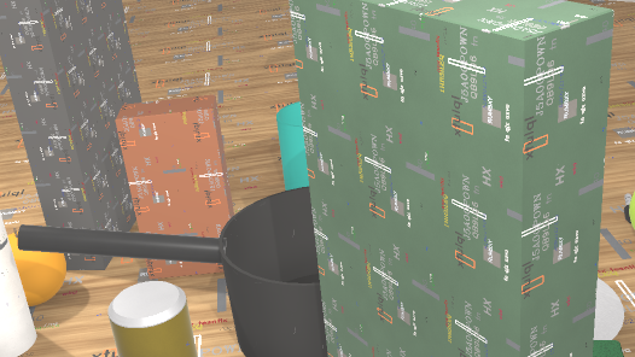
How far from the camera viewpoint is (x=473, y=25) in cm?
40.0

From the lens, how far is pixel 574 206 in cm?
43.1

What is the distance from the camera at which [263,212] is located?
778mm

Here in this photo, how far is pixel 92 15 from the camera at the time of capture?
0.87 metres

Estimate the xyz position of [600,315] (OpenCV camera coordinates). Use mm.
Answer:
(230, 112, 713)

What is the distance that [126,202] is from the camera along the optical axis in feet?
3.09

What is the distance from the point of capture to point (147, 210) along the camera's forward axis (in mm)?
817

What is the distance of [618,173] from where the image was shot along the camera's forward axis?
96.4 cm

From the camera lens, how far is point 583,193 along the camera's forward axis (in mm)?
432

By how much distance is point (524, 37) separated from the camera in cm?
37.6
